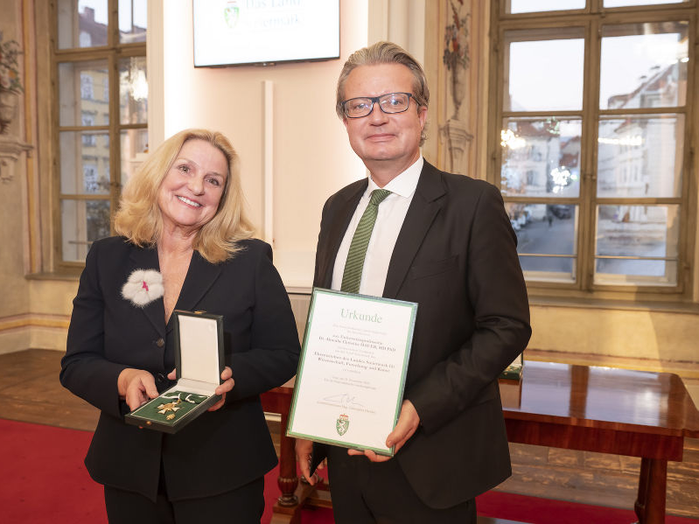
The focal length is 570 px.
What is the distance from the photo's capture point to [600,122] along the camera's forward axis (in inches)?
202

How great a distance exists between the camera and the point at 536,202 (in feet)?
17.5

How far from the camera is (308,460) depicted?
1.45 meters

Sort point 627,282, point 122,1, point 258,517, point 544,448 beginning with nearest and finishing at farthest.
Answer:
point 258,517 → point 544,448 → point 627,282 → point 122,1

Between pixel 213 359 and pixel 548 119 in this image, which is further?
pixel 548 119

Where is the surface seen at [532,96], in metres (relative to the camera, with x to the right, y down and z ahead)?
(1.69, -1.52, 5.33)

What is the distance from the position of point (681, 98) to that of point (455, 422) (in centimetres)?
482

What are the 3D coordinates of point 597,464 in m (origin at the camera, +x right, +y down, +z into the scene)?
(1.50, 1.23, 3.49)

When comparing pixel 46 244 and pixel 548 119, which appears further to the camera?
pixel 46 244

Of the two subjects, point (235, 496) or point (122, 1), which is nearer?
point (235, 496)

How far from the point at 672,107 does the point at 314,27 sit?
3.18m

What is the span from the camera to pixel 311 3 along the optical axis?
3938 mm

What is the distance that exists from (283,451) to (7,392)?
327 cm

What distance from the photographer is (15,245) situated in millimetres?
6120

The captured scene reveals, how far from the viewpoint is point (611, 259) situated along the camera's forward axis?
5.17 m

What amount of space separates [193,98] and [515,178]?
298 cm

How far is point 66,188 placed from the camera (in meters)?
6.49

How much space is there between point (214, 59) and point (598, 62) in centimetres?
330

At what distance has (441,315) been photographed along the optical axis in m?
1.24

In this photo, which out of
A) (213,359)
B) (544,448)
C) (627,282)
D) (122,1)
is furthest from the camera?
(122,1)

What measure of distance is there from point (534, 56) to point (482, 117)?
716mm

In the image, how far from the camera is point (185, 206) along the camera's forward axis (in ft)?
4.82

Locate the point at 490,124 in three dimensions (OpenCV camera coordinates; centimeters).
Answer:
(131, -128, 538)
